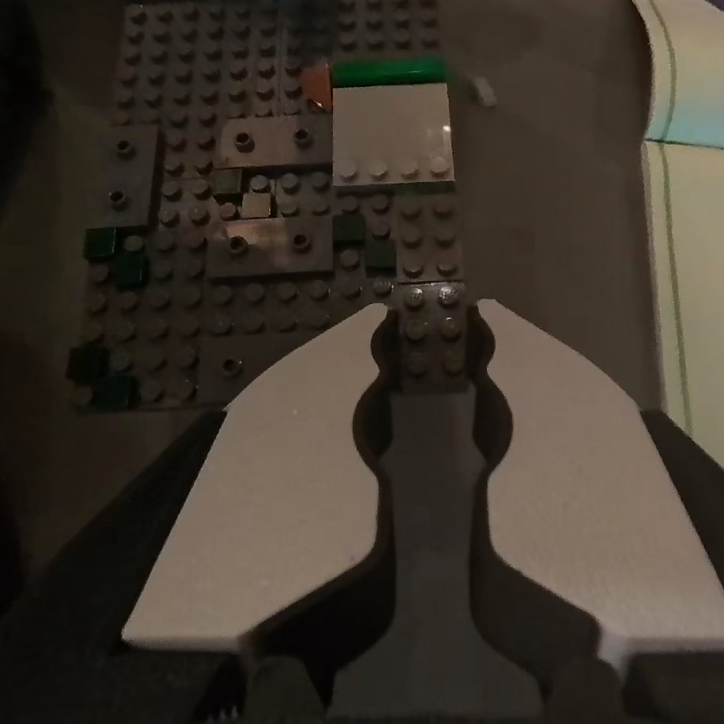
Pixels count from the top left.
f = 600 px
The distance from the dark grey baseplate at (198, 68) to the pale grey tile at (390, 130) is 0.062 meters.
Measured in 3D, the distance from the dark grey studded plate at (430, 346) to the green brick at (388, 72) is 0.081 meters.
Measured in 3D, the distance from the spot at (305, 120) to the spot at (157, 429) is 0.116 meters.
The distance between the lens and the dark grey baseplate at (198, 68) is 0.179 meters.
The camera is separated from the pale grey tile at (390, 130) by 0.161 meters.
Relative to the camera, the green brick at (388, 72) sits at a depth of 0.165 meters.
